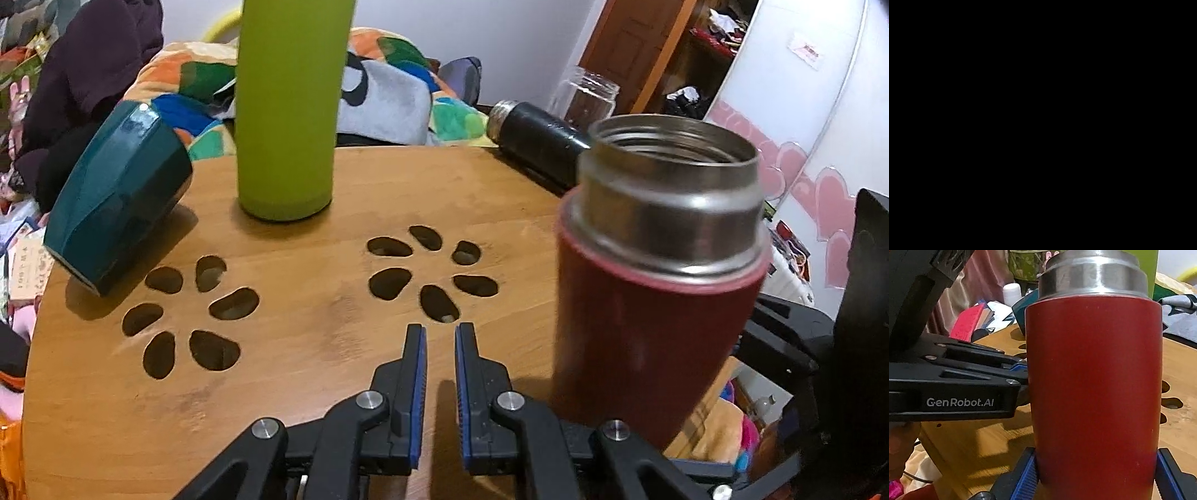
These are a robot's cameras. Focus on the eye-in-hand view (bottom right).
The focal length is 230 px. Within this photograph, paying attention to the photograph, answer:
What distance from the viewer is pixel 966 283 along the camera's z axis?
67.41 inches

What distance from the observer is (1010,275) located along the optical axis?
6.356 ft

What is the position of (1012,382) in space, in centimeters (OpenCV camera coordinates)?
(-1.6, 0.4, 11.6)

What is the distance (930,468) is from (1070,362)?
36.3cm

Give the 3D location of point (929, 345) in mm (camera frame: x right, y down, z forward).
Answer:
(-77, -21, 141)

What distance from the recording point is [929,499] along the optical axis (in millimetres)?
229

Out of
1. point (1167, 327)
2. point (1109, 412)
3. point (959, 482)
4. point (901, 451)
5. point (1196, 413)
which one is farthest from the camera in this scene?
point (1167, 327)

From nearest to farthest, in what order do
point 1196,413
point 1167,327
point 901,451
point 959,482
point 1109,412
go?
point 1109,412, point 901,451, point 959,482, point 1196,413, point 1167,327

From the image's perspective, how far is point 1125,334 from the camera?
0.077m

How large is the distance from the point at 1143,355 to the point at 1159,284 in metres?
0.841

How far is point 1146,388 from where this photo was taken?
83 millimetres

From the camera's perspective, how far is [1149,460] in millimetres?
89

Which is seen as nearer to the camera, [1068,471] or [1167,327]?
[1068,471]

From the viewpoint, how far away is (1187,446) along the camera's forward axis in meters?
0.151

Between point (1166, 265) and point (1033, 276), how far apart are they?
1.063 metres

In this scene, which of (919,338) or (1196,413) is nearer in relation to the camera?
(919,338)

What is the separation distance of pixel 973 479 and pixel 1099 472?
0.107m

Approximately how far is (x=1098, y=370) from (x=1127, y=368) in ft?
0.035

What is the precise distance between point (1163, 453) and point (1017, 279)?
2110 millimetres

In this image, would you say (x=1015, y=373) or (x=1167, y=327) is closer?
(x=1015, y=373)

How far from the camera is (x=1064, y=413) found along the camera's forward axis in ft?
0.283

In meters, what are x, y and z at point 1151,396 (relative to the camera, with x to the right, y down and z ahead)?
(0.043, 0.008, 0.085)

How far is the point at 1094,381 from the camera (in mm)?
80
